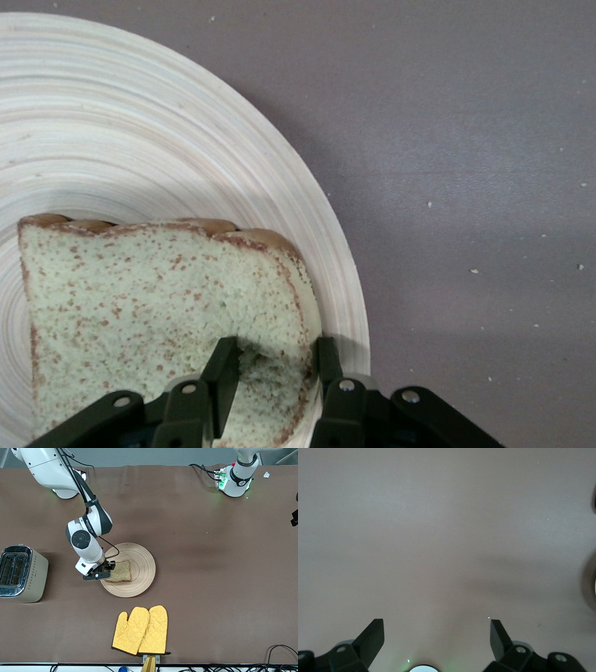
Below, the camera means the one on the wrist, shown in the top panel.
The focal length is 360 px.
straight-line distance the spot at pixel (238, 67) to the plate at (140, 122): 6 cm.
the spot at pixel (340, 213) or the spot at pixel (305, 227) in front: The spot at pixel (305, 227).
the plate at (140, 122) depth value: 16 cm.
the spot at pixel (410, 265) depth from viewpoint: 19 cm.
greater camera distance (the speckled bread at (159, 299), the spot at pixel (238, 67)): The spot at pixel (238, 67).
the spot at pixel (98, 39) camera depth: 15 cm.
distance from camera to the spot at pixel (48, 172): 18 cm.
